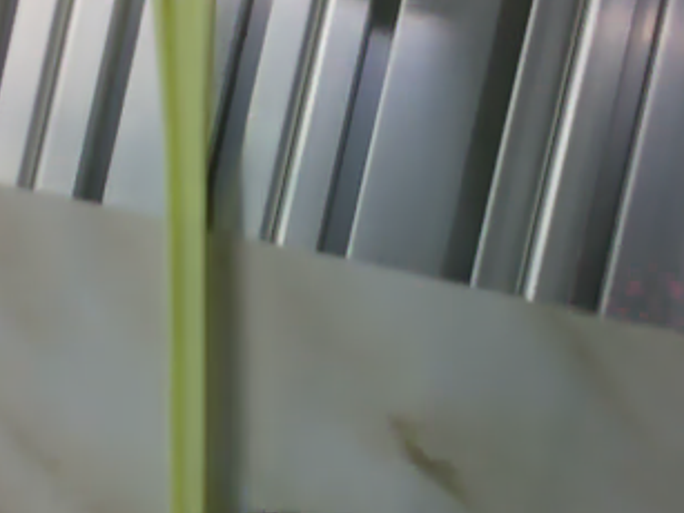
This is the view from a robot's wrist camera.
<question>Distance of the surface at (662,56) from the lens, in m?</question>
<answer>0.317 meters</answer>
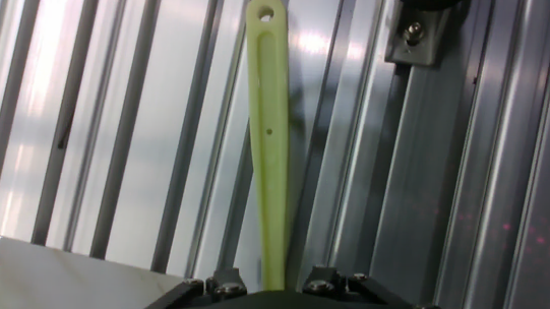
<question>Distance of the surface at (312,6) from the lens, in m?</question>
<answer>0.278 meters</answer>
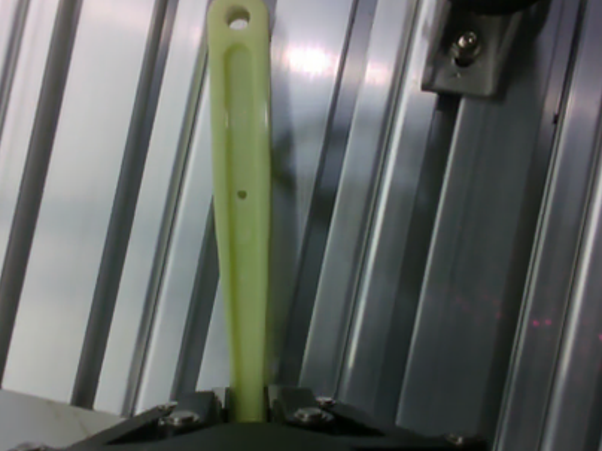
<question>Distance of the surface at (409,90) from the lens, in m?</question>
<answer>0.330 meters</answer>
